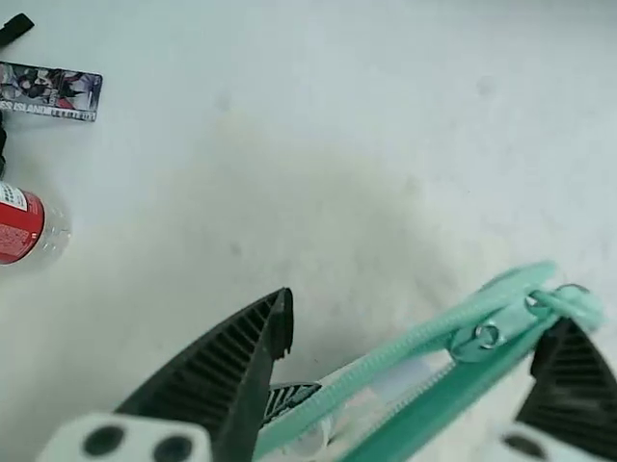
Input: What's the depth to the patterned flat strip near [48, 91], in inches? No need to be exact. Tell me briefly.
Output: About 16in.
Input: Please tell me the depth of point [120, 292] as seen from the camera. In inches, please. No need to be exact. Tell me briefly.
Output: Around 14in.
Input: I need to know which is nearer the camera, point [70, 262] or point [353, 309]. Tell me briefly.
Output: Point [353, 309] is closest.
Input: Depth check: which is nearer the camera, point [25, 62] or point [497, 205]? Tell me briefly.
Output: Point [497, 205] is closer.
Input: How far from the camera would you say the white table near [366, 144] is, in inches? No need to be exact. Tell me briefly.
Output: 14in from the camera.
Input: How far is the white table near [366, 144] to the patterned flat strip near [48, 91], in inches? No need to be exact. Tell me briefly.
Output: Roughly 12in.
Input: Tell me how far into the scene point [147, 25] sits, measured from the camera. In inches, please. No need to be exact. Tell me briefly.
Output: Approximately 17in.
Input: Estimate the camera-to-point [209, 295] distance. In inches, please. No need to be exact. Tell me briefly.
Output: 14in or so.
